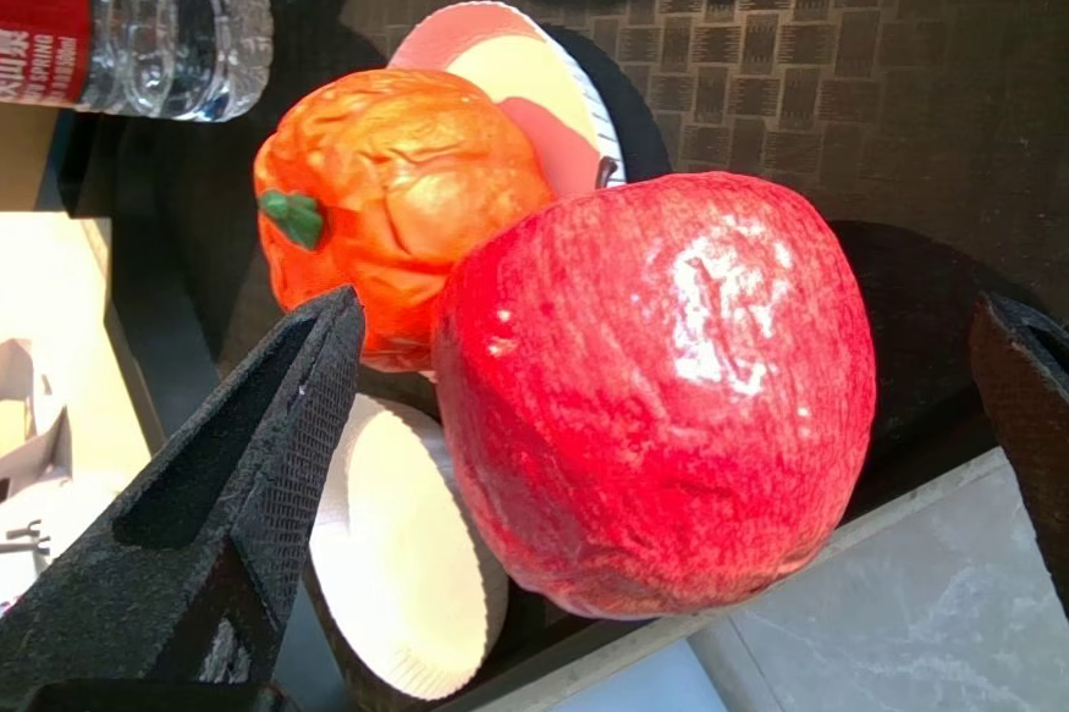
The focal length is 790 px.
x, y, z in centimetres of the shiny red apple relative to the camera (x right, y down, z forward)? 0.8, 0.3, 11.3
